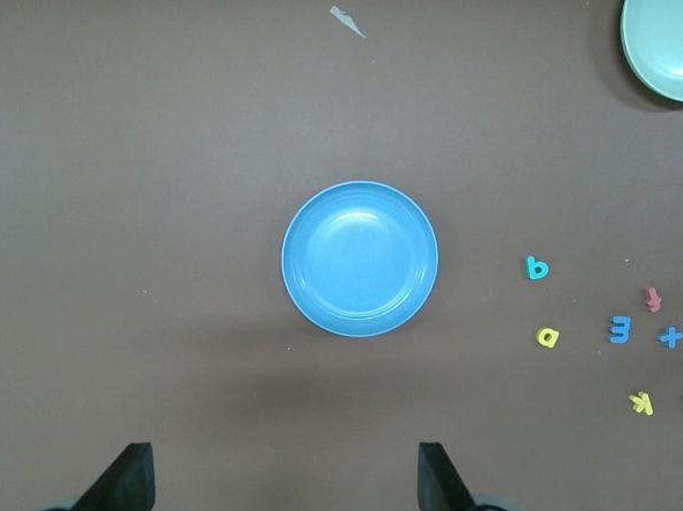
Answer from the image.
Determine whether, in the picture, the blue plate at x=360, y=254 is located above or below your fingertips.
Above.
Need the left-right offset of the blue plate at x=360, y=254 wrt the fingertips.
6.7 cm right.
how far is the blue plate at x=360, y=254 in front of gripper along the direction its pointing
~42.4 cm.
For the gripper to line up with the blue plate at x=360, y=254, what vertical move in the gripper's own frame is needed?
6.3 cm up.
